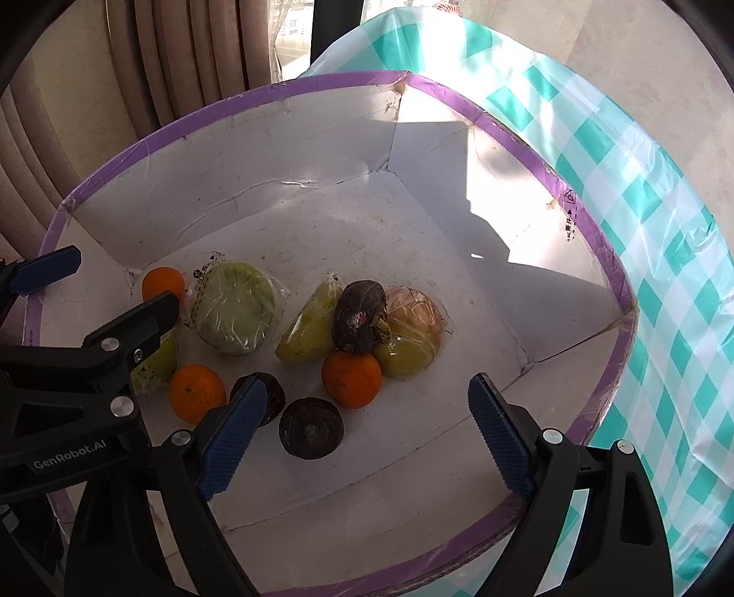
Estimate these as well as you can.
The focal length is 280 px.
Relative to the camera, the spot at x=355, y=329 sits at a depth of 146 millimeters.
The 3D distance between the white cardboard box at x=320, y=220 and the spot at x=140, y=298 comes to 186 millimeters.
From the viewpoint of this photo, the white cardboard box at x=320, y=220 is 243 millimeters away.
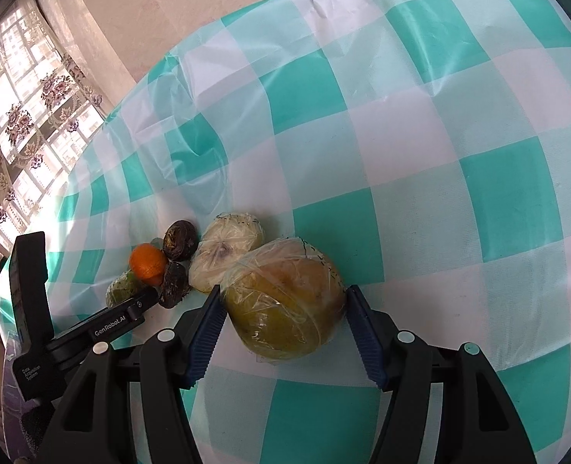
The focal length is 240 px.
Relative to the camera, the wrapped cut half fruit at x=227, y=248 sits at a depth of 157 millimeters.
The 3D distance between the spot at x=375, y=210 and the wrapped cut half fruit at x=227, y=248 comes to 98 millimeters.
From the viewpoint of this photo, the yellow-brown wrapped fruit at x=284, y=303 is 94 millimeters away.
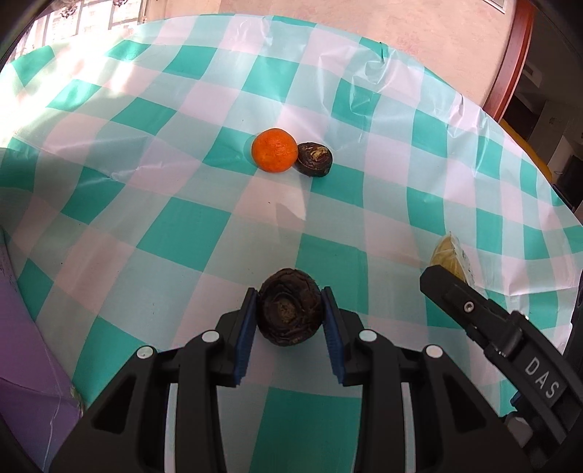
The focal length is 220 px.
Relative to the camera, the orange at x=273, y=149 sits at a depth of 193 millimeters.
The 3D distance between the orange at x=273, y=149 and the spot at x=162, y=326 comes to 168 millimeters.
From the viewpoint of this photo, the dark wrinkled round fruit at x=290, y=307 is 104 millimeters away.
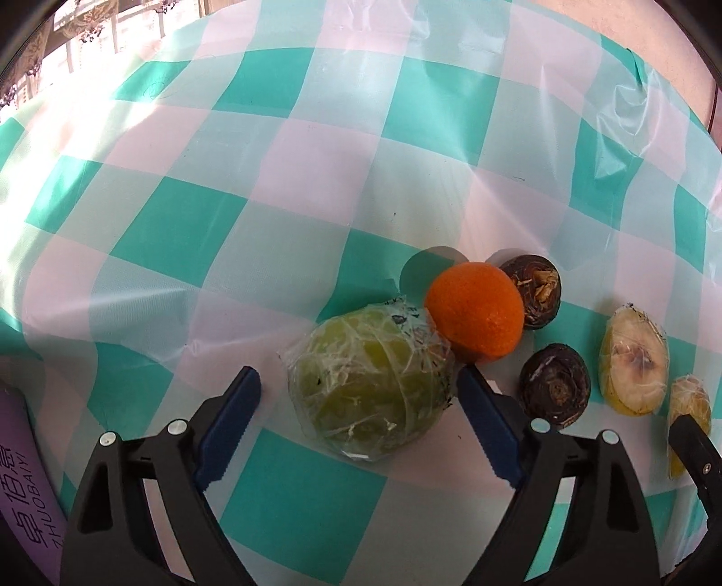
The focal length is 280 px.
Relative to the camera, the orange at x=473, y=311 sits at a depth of 100 millimeters.
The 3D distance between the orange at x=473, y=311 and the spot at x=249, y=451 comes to 110 millimeters.
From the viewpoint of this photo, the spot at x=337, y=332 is 101 millimeters away.
